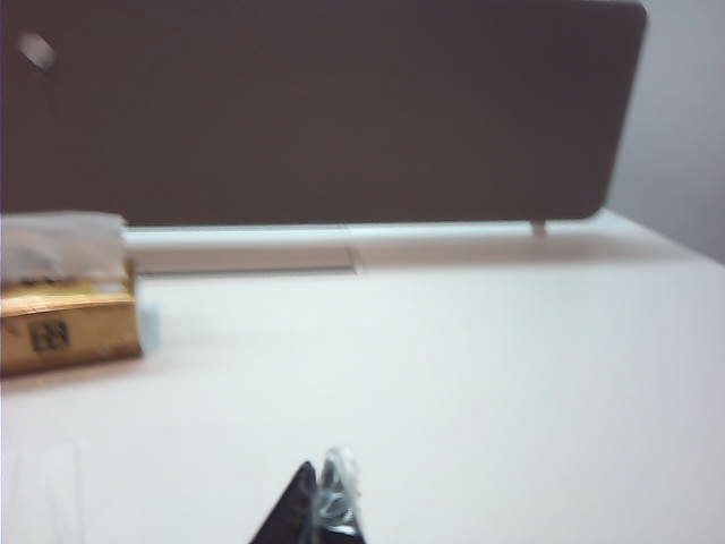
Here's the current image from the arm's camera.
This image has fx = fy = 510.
How far from pixel (x=28, y=482) is pixel (x=509, y=74), in centimeters? Number only.
Answer:
68.7
what depth is pixel (x=350, y=334) at
[centimeters] Number only.
Answer:
50.6
Please compute the straight-line distance between pixel (x=574, y=305) and pixel (x=350, y=334). [centimeters] Number only.
Answer:
26.7
Is pixel (x=147, y=445) nearer to the camera than pixel (x=574, y=305), or the other way round?
Answer:
pixel (x=147, y=445)
What's the distance to pixel (x=28, y=482) from the camera position, in centimeters? Number only.
Answer:
31.8
